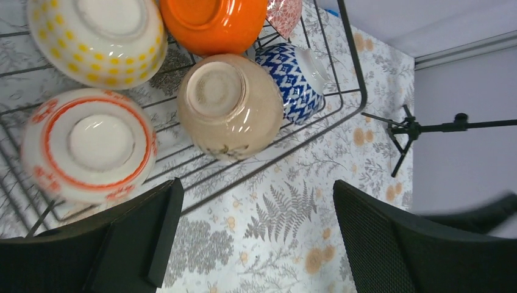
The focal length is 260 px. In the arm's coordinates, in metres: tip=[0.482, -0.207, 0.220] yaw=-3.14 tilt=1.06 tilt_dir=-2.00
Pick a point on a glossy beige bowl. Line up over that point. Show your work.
Glossy beige bowl: pixel (230, 107)
Where the gripper would land: (155, 170)
Offset right in the picture: about 0.032 m
Offset up in the picture: about 0.061 m
Picture right, in the arm's axes = (cos(yaw), sin(yaw)) = (cos(-3.14), sin(-3.14)) = (-1.000, -0.002)
Picture up, in the arm's axes = (-sin(yaw), cos(yaw)) = (0.002, -1.000)
Move = offset right * picture right + offset up * picture up = 0.032 * (-1.000, -0.002) + 0.061 * (0.002, -1.000) = (-0.032, -0.061) m
Target = tip + move = (0.482, -0.207) + (-0.032, -0.061) = (0.450, -0.268) m
Distance to move = sqrt((-0.032)^2 + (-0.061)^2) = 0.069 m
Already lined up (within 0.02 m)? 0.069 >= 0.02, so no
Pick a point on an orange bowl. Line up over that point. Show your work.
Orange bowl: pixel (214, 27)
Where the gripper would land: (155, 170)
Offset right in the picture: about 0.021 m
Offset up in the picture: about 0.138 m
Picture right, in the arm's axes = (cos(yaw), sin(yaw)) = (cos(-3.14), sin(-3.14)) = (-1.000, -0.002)
Picture up, in the arm's axes = (-sin(yaw), cos(yaw)) = (0.002, -1.000)
Move = offset right * picture right + offset up * picture up = 0.021 * (-1.000, -0.002) + 0.138 * (0.002, -1.000) = (-0.021, -0.138) m
Target = tip + move = (0.482, -0.207) + (-0.021, -0.138) = (0.461, -0.345) m
Distance to move = sqrt((-0.021)^2 + (-0.138)^2) = 0.140 m
Already lined up (within 0.02 m)? 0.140 >= 0.02, so no
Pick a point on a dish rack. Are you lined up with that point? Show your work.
Dish rack: pixel (33, 213)
Where the gripper would land: (155, 170)
Offset right in the picture: about -0.112 m
Offset up in the picture: about -0.038 m
Picture right, in the arm's axes = (cos(yaw), sin(yaw)) = (cos(-3.14), sin(-3.14)) = (-1.000, -0.002)
Picture up, in the arm's axes = (-sin(yaw), cos(yaw)) = (0.002, -1.000)
Move = offset right * picture right + offset up * picture up = -0.112 * (-1.000, -0.002) + (-0.038) * (0.002, -1.000) = (0.112, 0.038) m
Target = tip + move = (0.482, -0.207) + (0.112, 0.038) = (0.594, -0.169) m
Distance to move = sqrt(0.112^2 + 0.038^2) = 0.118 m
Lined up (within 0.02 m)? 0.118 >= 0.02, so no
